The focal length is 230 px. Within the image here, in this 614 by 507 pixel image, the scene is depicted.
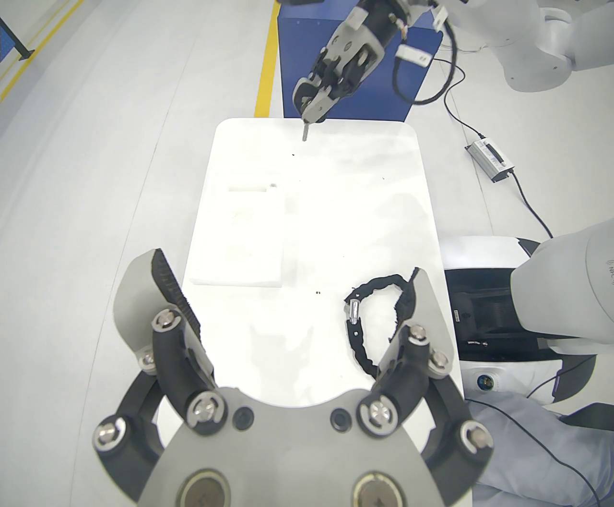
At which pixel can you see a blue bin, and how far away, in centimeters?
(297, 72), 63.7 centimeters

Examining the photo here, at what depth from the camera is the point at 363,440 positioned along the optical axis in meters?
0.05

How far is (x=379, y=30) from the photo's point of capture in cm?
23.7

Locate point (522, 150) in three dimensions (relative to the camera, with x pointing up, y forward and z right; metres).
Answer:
(0.706, 1.408, 1.511)

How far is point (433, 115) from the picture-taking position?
1.53 m

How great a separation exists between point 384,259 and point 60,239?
166.2cm

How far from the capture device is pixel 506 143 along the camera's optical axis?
4.710 feet

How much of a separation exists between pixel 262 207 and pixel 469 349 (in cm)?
83.6

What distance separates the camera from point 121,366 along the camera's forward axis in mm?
978

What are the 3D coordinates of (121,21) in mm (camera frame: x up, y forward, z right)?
(2358, 2029, -1724)

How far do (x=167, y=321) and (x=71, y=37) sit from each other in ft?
12.21

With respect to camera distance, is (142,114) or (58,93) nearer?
(142,114)

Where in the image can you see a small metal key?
[305,133]

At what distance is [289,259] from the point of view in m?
0.54

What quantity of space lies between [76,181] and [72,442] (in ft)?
4.63

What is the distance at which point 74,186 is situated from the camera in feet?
4.38

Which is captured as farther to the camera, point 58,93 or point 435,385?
point 58,93

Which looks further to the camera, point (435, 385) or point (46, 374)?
point (46, 374)

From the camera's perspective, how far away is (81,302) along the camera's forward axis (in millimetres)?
1080

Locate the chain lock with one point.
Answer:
(374,327)
